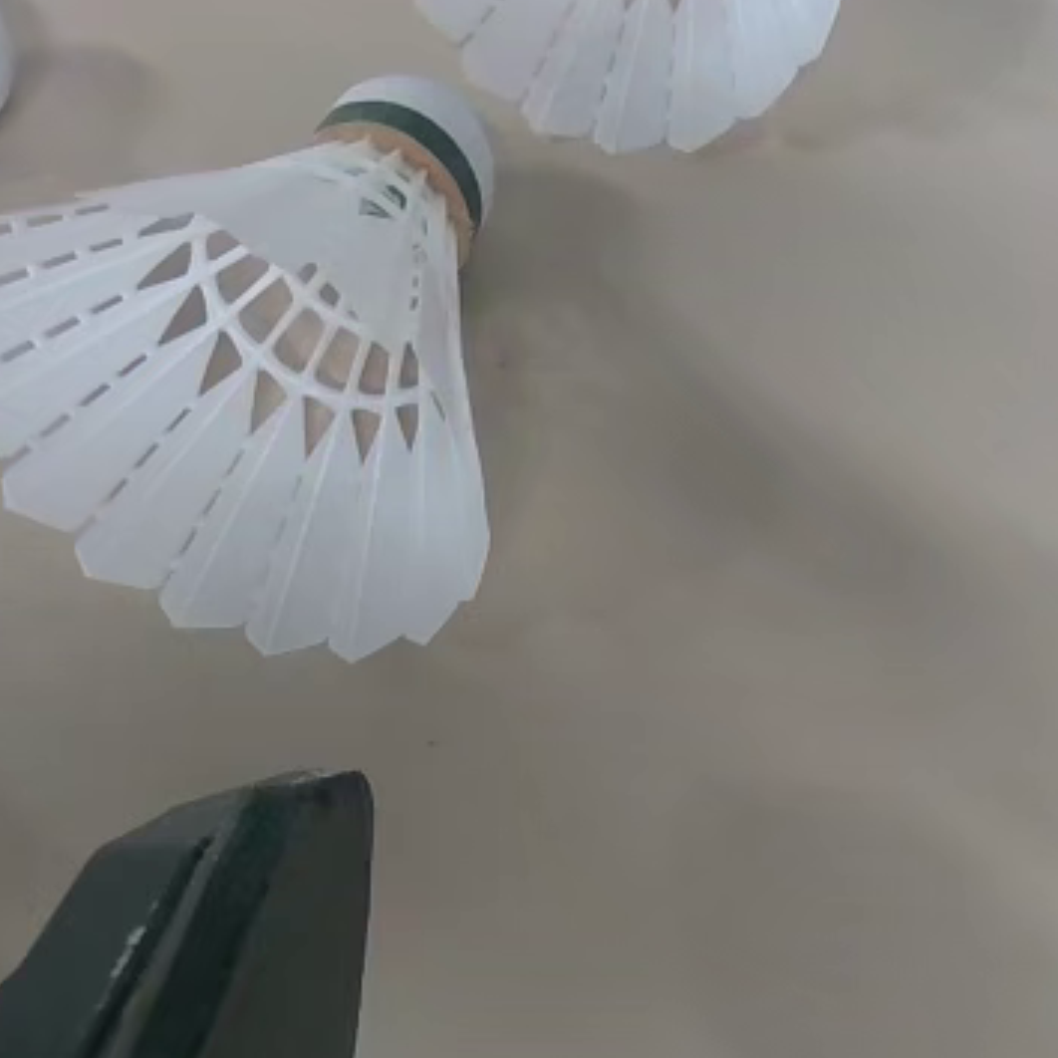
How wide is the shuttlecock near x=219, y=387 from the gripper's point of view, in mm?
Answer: 63
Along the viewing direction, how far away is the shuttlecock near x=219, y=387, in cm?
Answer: 16
